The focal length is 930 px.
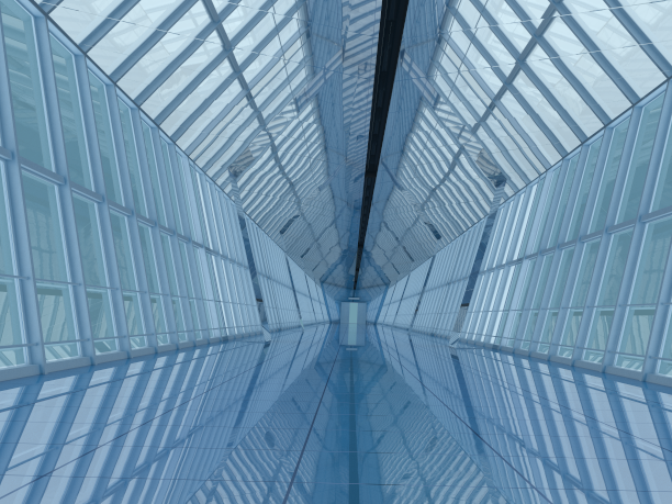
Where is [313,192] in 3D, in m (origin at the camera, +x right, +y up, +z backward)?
(-0.62, 1.63, -26.10)

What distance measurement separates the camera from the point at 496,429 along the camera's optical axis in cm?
642

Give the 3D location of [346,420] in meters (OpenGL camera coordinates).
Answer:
(0.08, -1.06, -6.78)

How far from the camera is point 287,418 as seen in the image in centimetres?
675

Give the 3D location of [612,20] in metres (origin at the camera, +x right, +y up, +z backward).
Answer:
(3.25, 2.64, -10.51)

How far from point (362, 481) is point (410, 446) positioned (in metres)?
1.21

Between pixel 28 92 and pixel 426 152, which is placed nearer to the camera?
pixel 426 152

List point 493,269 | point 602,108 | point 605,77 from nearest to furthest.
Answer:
point 605,77 → point 602,108 → point 493,269

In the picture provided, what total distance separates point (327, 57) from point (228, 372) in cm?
383

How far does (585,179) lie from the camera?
112 ft

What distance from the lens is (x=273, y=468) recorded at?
4625 millimetres

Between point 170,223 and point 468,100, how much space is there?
29.0 feet

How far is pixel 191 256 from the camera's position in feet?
74.3

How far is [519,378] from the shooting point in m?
12.3

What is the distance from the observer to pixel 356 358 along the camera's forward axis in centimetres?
1671

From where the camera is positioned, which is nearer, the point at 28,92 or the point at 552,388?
the point at 552,388

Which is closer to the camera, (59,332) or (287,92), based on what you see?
(287,92)

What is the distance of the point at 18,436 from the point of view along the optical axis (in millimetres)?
5514

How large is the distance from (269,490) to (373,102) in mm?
10334

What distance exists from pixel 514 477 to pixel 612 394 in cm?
568

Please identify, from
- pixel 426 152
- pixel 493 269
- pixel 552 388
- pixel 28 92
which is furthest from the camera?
pixel 28 92

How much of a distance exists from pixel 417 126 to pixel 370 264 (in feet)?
140

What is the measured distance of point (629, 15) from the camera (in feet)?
34.2
